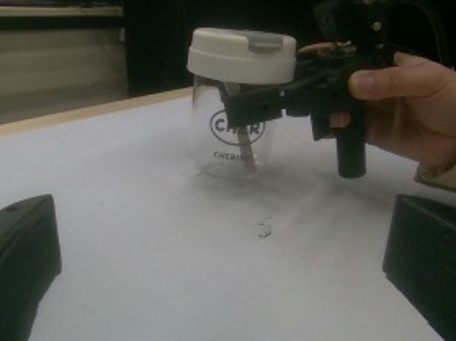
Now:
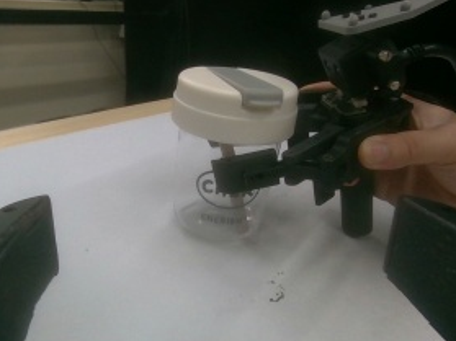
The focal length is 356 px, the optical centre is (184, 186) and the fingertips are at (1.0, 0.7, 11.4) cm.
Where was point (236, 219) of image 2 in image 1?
[244, 156]
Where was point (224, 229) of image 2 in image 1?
[234, 165]
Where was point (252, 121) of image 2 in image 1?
[257, 62]
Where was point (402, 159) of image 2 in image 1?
[385, 89]
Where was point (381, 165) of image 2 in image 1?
[367, 95]
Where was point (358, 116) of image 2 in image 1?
[348, 58]
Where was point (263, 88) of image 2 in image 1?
[266, 35]
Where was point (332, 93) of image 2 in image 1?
[326, 48]
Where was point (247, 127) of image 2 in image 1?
[253, 67]
